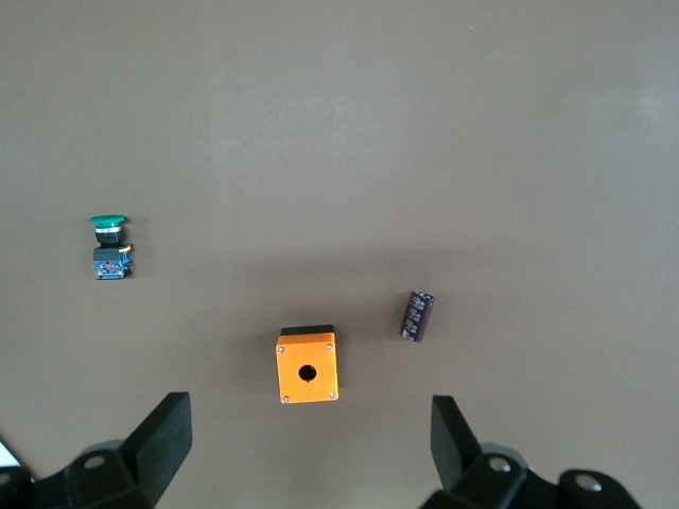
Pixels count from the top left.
Distance from the claw tips to the orange cube near (x=307, y=367) is estimated at 370 mm.
The fingertips would come level with the black ribbed block near (x=417, y=316) after a forward move of 369 mm.
From the hand's current position, the black ribbed block near (x=417, y=316) is to the right.
